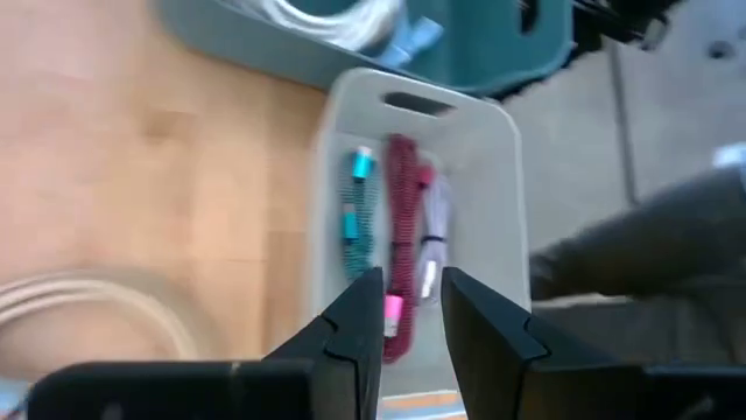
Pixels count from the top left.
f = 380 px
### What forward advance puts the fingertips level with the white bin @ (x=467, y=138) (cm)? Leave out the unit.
19.1

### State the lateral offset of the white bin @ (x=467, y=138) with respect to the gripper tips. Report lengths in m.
right by 0.058

